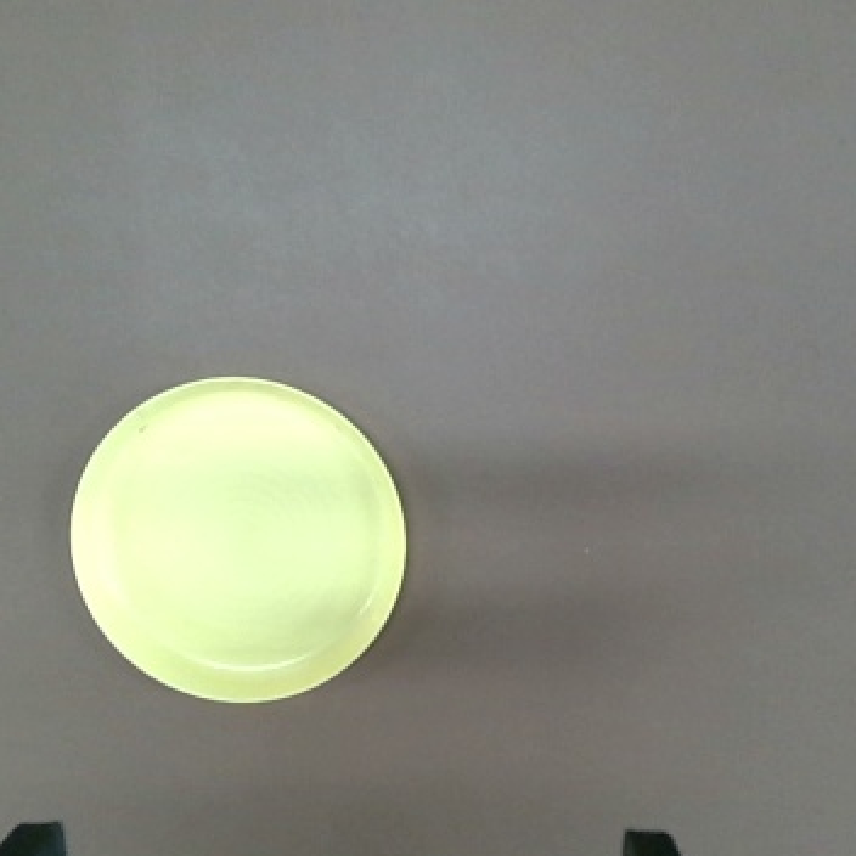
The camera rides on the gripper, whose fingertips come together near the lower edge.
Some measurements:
gripper has to go right for the yellow plate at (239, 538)? Answer yes or no.

No

From the fingertips, how far forward (along the gripper axis) is the yellow plate? Roughly is fine.

About 0.38 metres

